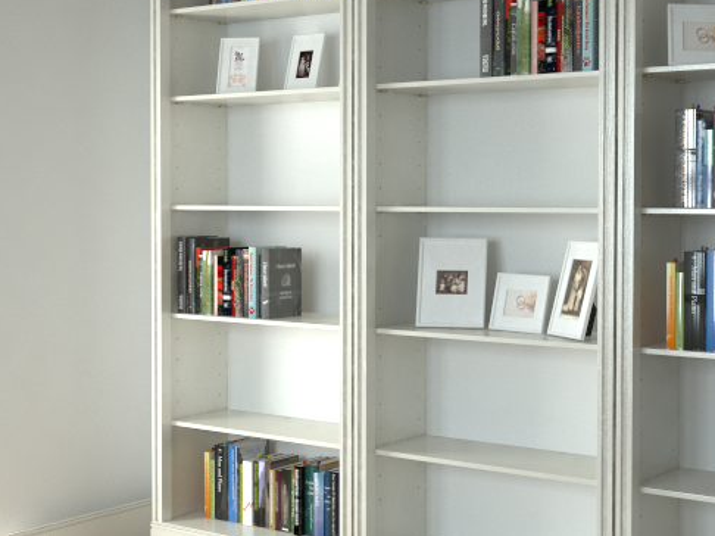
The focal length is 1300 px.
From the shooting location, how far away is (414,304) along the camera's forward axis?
4.59 meters

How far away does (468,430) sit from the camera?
4.57 metres

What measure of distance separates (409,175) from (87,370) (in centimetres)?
159

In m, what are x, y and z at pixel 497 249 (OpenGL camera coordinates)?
(0.48, 0.06, -4.46)

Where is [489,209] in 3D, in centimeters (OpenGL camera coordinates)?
(41, 18, -408)

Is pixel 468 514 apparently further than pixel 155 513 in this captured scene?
No

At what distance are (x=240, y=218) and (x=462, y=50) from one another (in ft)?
3.97

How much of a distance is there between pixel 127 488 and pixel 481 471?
163 centimetres

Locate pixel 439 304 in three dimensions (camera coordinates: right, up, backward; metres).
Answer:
(0.28, -0.12, -4.39)

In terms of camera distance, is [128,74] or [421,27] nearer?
[421,27]

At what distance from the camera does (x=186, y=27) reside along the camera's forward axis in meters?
5.02

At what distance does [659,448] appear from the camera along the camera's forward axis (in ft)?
13.0

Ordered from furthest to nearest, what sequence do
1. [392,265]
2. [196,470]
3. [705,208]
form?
1. [196,470]
2. [392,265]
3. [705,208]

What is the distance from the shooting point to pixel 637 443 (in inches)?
149

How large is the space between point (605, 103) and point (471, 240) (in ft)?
2.67

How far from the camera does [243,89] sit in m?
4.91

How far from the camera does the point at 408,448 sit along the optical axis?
4420mm

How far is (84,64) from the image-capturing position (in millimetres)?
5150

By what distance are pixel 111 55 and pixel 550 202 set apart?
6.50ft

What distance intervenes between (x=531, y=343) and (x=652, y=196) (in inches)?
22.9

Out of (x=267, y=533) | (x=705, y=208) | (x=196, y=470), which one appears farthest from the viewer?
(x=196, y=470)

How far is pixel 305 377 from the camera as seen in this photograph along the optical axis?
5.02 metres

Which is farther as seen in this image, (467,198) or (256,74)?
(256,74)
